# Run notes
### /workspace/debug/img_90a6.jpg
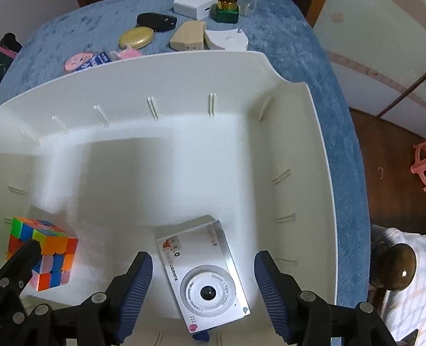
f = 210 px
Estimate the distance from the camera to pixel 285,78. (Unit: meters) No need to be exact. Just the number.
0.24

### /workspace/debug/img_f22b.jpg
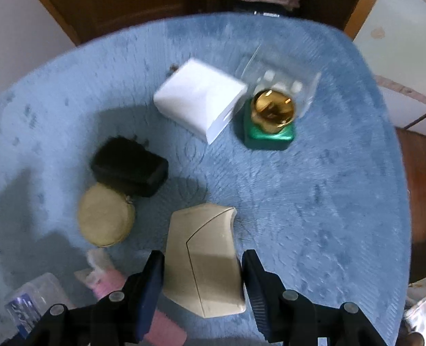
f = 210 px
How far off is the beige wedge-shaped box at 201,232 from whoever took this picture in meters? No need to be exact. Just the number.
0.10

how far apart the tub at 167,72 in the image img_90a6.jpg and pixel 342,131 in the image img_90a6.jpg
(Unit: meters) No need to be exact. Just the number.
0.20

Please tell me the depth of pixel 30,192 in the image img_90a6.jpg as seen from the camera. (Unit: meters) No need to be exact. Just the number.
0.18

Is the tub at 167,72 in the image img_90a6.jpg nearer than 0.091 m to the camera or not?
no

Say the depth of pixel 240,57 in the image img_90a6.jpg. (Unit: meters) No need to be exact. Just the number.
0.14

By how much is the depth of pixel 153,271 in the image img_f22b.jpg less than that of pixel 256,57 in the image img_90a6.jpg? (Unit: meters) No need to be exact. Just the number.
0.05

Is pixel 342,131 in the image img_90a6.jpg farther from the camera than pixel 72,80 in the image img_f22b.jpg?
yes

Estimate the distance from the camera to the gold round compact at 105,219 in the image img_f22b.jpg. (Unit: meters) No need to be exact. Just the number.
0.13

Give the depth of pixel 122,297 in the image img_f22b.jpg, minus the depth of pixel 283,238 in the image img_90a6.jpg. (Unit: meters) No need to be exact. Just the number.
-0.10

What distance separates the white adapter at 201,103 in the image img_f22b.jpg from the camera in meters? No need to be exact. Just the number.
0.14

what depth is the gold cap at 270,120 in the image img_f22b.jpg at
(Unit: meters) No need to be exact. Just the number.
0.13

